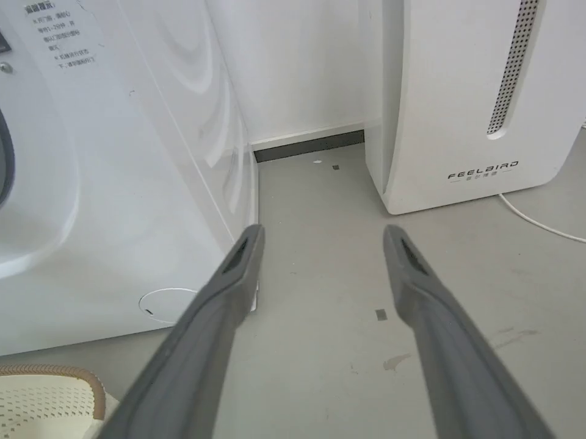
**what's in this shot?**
Two gray gripper fingers point over a gray floor toward a white washing machine on the left and a white FEELBIRD appliance on the right, with part of a woven basket in the lower left corner.

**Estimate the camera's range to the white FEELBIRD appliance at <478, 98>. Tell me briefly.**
Estimated at 45 cm.

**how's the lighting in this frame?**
It's bright and fairly even, with some glossy reflections on the white surfaces.

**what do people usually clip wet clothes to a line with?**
Clothespins

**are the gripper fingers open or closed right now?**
They're open, with nothing held between them.

